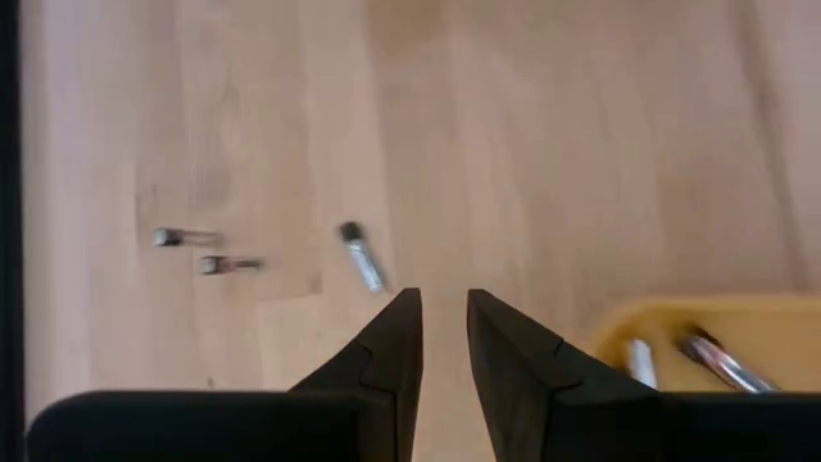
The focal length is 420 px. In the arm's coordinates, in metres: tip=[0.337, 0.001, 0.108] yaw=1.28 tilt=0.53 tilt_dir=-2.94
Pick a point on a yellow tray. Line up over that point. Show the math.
Yellow tray: at (765, 327)
Going straight down, the gripper lands at: (492, 295)
Error right in the picture ≈ 0.121 m
Error up in the picture ≈ -0.014 m
Picture right, in the arm's axes = (cos(yaw), sin(yaw)) = (cos(1.28), sin(1.28)) = (0.287, 0.958)
Picture up, in the arm's axes = (-sin(yaw), cos(yaw)) = (-0.958, 0.287)
Move = error right × picture right + error up × picture up = 0.121 × (0.287, 0.958) + (-0.014) × (-0.958, 0.287) = (0.048, 0.112) m
Target = tip + move = (0.337, 0.001) + (0.048, 0.112) = (0.385, 0.113) m
Length of the move = √(0.048² + 0.112²) = 0.122 m
Lined up before moving (within 0.02 m)? 0.122 ≥ 0.02, so no
